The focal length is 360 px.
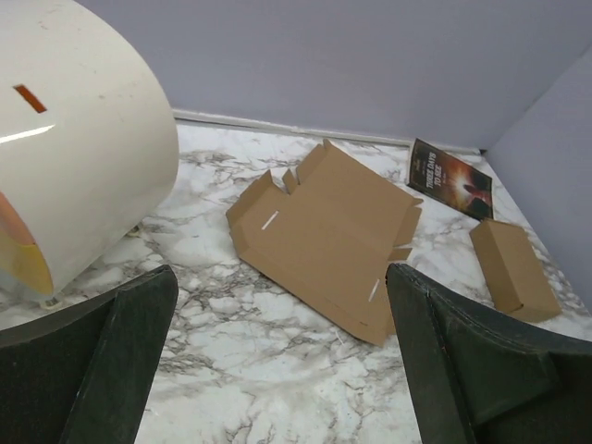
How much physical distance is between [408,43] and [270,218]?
0.406 m

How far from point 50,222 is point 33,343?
0.235 metres

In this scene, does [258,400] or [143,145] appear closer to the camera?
[143,145]

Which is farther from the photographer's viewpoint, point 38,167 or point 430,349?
point 38,167

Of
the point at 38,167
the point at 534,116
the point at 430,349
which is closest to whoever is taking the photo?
the point at 430,349

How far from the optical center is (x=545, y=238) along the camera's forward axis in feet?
2.750

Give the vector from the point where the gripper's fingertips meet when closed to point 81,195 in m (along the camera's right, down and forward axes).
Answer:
(-0.164, -0.043, 0.134)

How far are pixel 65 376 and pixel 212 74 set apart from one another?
61.4cm

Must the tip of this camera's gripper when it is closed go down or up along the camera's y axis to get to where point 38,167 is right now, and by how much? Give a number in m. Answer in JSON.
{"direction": "up", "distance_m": 0.059}

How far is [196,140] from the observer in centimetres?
61.8

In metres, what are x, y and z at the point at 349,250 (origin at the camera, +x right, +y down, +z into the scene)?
(0.081, 0.038, 0.593)

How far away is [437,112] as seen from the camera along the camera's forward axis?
0.812 metres

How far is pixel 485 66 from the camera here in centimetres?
73.2

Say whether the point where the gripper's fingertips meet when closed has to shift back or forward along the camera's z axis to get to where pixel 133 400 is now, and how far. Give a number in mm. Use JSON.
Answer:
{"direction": "back", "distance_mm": 40}

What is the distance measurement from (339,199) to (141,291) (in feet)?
1.836

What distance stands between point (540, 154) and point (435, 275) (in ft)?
1.550

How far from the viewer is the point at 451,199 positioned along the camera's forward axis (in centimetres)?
76.4

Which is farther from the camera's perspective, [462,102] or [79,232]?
[462,102]

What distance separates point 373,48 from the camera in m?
0.639

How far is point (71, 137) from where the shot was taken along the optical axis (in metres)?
0.267

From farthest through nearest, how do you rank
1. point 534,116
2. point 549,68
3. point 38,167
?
point 534,116 > point 549,68 > point 38,167

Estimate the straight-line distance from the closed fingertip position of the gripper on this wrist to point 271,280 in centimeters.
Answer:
36.9

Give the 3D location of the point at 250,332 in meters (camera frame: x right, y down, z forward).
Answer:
(-0.062, 0.134, 0.459)

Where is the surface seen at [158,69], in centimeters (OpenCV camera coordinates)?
(-22.7, -25.3, 58.0)

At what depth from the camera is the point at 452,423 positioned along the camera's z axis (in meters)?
0.089

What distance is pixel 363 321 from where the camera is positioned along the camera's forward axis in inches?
20.67

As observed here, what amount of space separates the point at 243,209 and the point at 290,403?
10.93 inches
